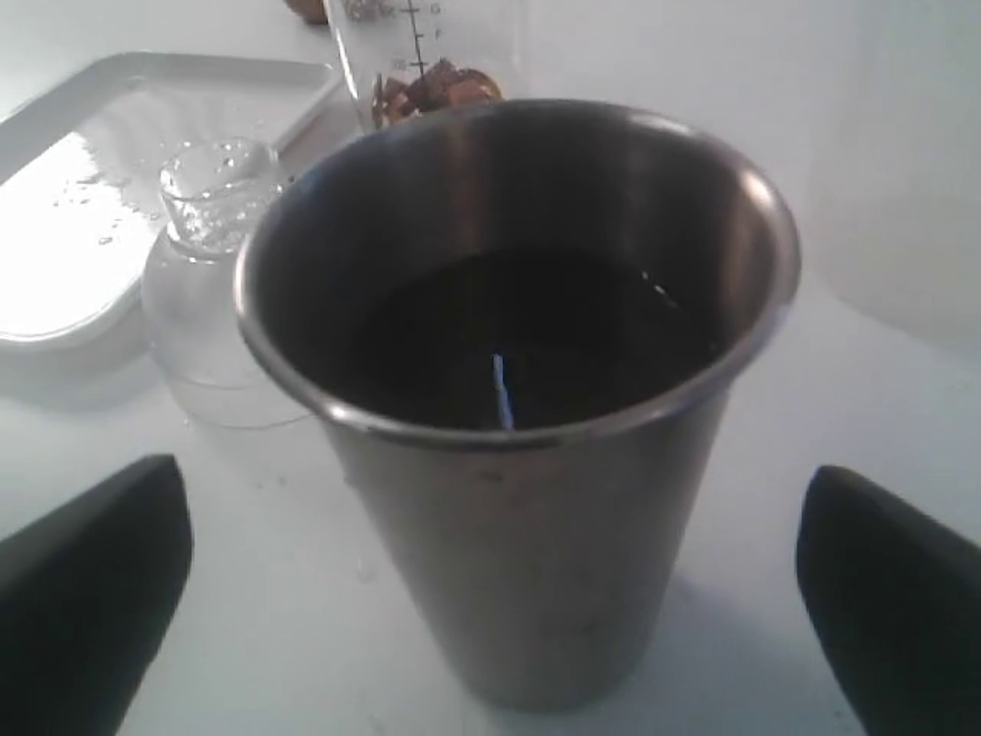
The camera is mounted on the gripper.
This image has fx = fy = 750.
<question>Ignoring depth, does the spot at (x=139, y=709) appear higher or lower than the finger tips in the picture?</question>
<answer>In the picture, the spot at (x=139, y=709) appears lower than the finger tips.</answer>
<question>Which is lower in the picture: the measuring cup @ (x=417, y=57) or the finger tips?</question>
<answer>In the picture, the finger tips appear lower than the measuring cup @ (x=417, y=57).</answer>
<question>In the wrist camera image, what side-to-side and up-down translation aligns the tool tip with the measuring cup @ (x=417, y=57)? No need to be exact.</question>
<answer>The move is 27 mm to the left and 72 mm up.</answer>
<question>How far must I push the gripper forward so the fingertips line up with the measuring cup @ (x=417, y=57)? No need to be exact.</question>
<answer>The measuring cup @ (x=417, y=57) is 223 mm ahead.</answer>
